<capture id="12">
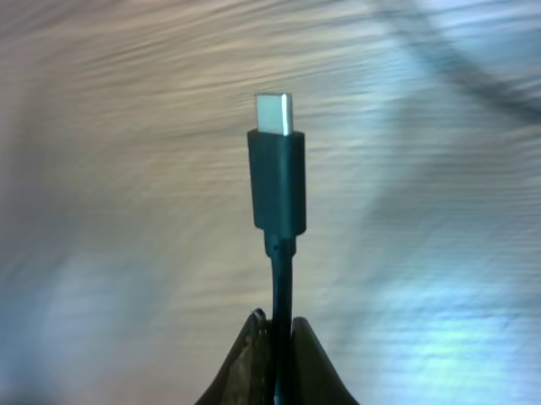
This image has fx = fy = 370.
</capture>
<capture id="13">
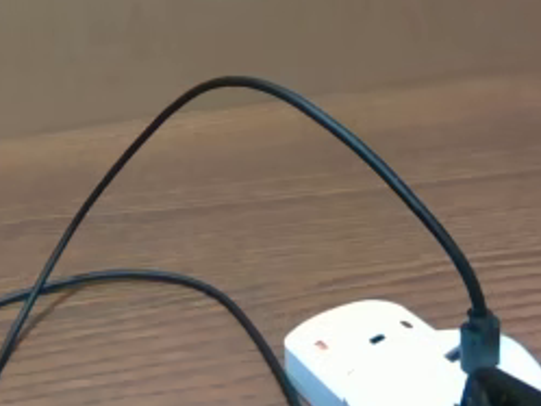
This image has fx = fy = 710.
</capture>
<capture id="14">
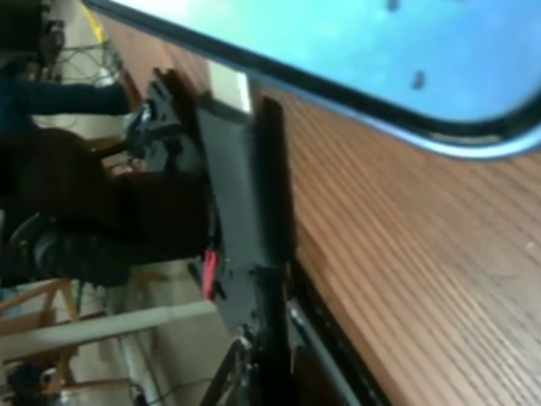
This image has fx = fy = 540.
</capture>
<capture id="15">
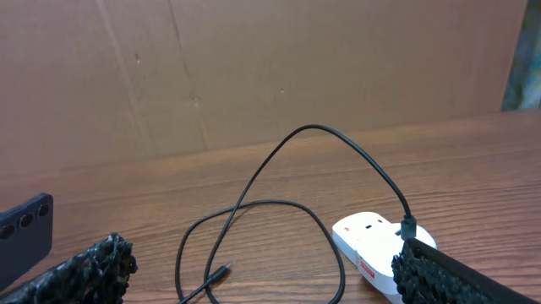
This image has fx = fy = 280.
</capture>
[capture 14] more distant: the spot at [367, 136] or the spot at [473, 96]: spot at [367, 136]
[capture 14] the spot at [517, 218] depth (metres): 0.229
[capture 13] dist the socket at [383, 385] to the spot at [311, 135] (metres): 0.322
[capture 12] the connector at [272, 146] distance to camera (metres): 0.073
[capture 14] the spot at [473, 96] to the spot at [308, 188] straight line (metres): 0.307
